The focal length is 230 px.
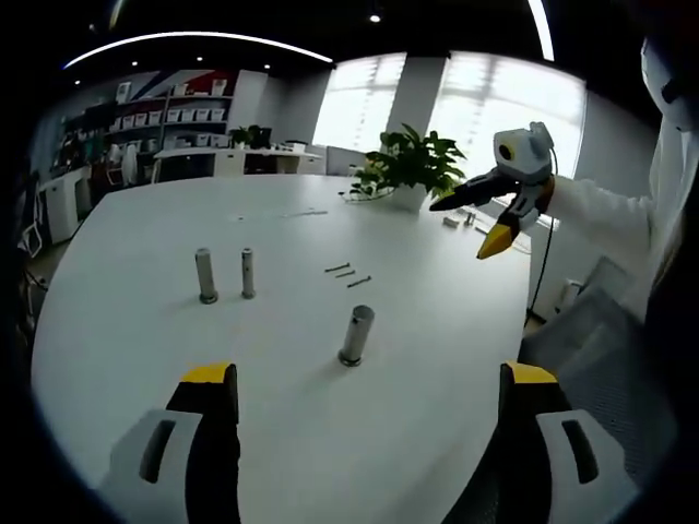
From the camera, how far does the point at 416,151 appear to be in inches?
33.10

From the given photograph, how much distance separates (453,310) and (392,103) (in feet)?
10.639

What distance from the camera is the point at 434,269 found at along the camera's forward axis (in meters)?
0.476

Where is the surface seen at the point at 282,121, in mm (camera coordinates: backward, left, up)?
(-4551, 1994, 3509)

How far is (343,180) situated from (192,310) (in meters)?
1.207

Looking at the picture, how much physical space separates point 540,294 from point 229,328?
2622 mm

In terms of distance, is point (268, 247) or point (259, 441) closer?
point (259, 441)

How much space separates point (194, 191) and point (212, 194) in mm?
94

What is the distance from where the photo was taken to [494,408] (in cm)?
19.0

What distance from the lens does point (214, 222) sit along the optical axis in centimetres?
42.8

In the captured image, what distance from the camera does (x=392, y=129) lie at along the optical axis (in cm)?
270.8

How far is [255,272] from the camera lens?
0.315m

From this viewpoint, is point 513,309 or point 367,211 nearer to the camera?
point 513,309

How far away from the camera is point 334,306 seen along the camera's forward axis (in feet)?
0.975

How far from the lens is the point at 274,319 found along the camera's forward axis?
0.812ft

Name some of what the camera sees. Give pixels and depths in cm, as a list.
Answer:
- potted plant (410,164): 84.0 cm

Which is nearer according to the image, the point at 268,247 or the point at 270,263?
the point at 270,263

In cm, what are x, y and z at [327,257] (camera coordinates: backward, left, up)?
(-41.1, 6.7, 1.6)
